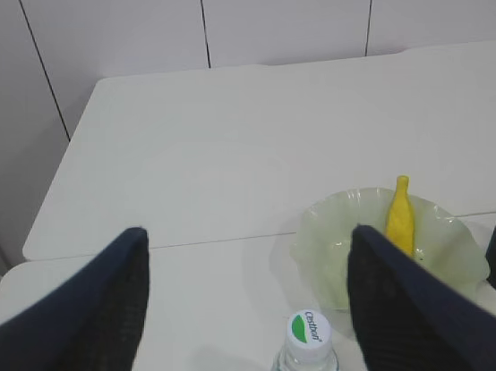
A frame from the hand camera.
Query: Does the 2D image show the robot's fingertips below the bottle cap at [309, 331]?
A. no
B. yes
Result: A. no
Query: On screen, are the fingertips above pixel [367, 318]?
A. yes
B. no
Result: A. yes
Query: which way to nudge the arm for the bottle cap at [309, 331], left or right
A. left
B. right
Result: B. right
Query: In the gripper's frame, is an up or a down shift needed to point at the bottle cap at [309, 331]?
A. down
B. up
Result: A. down
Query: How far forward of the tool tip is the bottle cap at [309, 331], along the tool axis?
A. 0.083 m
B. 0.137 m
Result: B. 0.137 m
